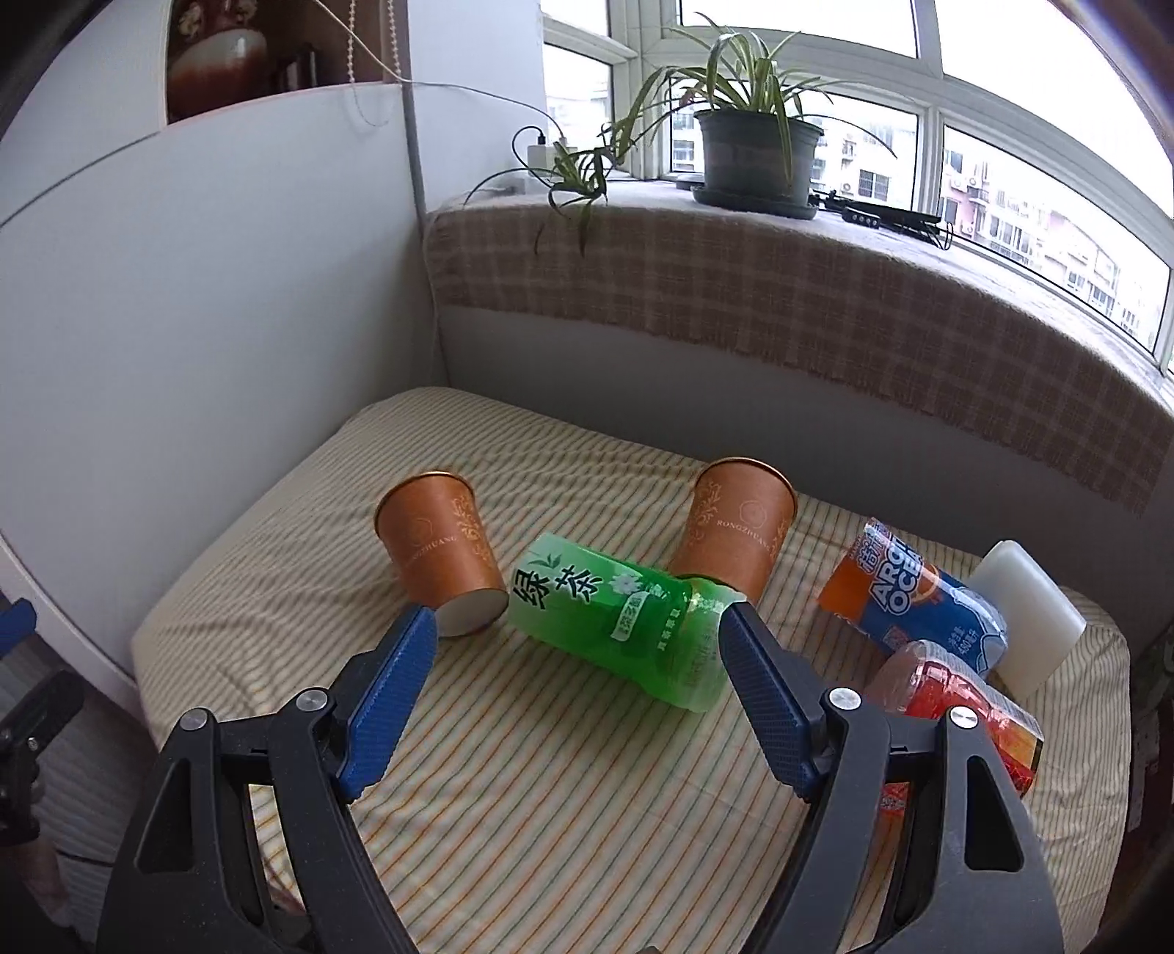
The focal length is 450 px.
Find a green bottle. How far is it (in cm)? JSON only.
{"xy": [646, 624], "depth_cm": 19.6}
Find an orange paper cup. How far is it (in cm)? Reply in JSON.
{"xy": [430, 528], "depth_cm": 24.6}
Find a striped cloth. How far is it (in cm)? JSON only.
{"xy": [548, 806], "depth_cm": 18.0}
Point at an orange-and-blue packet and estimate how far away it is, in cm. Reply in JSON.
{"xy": [882, 588], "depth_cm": 20.4}
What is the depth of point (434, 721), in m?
0.215
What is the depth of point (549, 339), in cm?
50.5
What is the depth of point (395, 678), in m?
0.086
